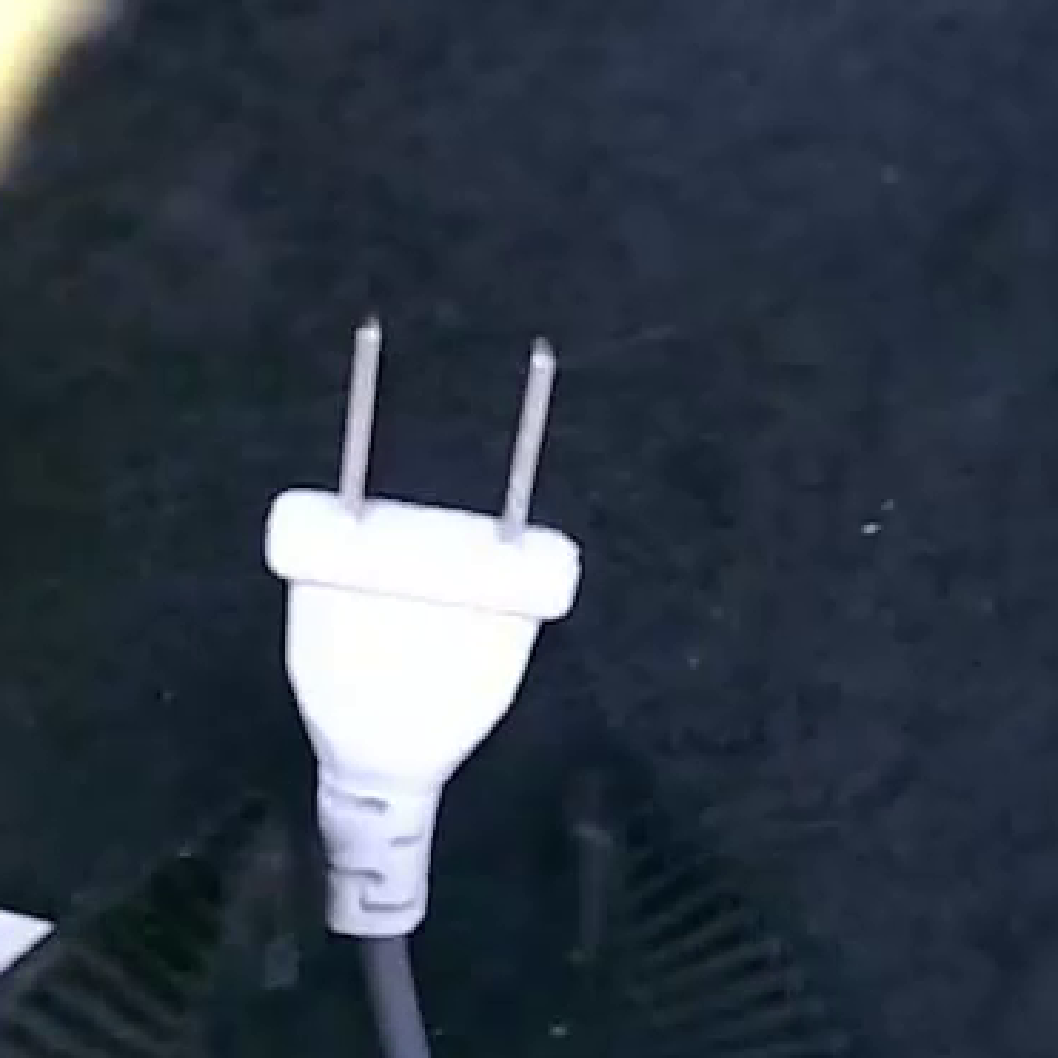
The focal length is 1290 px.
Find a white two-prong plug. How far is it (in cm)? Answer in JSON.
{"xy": [420, 600], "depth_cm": 10.0}
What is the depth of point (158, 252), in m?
0.098
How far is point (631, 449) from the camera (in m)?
0.103
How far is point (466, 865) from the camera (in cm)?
11.8
